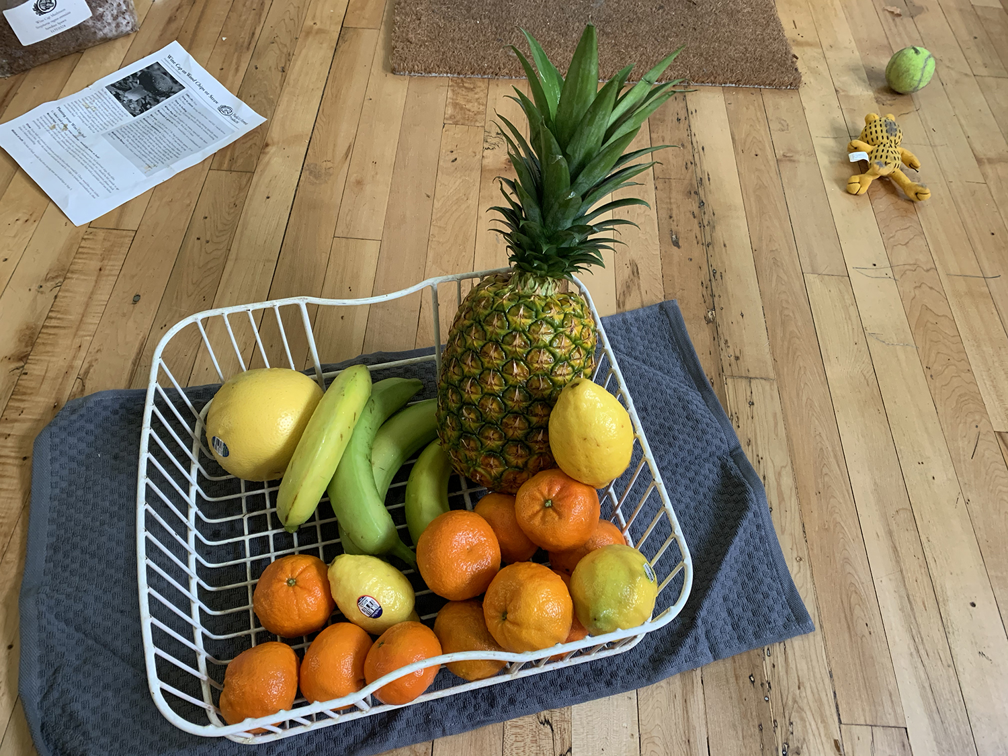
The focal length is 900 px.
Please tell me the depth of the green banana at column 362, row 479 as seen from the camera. About 67.7 centimeters.
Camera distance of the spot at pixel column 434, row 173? Maybe 107.4 centimeters.
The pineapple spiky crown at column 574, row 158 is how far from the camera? About 57.0 centimeters.
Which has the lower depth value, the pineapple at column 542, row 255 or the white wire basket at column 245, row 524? The pineapple is closest.
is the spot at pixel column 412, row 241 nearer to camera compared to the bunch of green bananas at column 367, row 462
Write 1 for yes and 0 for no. 0
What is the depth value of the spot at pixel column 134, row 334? About 91.2 centimeters.
